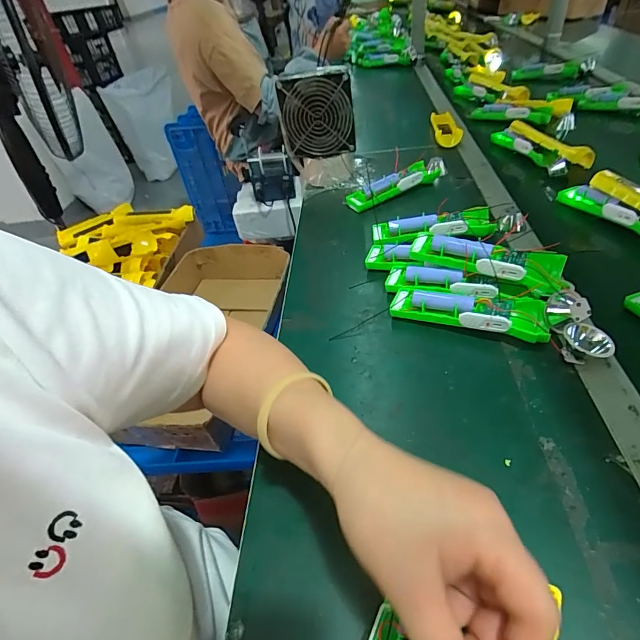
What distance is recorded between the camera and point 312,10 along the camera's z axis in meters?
2.26

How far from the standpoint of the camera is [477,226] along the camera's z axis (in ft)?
1.72

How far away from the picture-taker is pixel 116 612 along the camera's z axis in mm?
179

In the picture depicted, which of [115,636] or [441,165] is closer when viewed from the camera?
[115,636]

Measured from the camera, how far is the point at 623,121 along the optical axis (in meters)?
0.83

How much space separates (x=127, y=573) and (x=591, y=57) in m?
1.40

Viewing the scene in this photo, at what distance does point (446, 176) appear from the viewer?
70.0 cm

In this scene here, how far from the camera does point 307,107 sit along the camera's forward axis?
0.66 meters

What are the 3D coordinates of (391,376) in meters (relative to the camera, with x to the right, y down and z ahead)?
(0.073, 0.057, 0.387)

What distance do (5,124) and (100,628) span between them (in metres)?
1.18

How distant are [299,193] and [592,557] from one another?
1.00 metres

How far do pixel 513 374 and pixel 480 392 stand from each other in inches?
1.66

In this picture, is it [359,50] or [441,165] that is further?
[359,50]

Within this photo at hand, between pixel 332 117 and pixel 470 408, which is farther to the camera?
pixel 332 117

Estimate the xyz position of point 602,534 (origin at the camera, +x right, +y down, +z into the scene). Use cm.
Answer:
(19.7, 15.0, 25.6)

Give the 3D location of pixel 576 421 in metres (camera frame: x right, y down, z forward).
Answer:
(0.221, 0.088, 0.322)

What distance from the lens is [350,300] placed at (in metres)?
0.48

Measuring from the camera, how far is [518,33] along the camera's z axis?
1561 mm

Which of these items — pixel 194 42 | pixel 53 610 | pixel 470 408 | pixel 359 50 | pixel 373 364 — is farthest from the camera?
pixel 359 50

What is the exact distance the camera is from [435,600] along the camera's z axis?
0.15 metres

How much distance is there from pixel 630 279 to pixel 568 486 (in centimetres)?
38.1

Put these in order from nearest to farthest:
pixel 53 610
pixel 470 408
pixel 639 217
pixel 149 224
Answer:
1. pixel 53 610
2. pixel 470 408
3. pixel 639 217
4. pixel 149 224

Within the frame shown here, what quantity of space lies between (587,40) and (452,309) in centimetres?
187.1
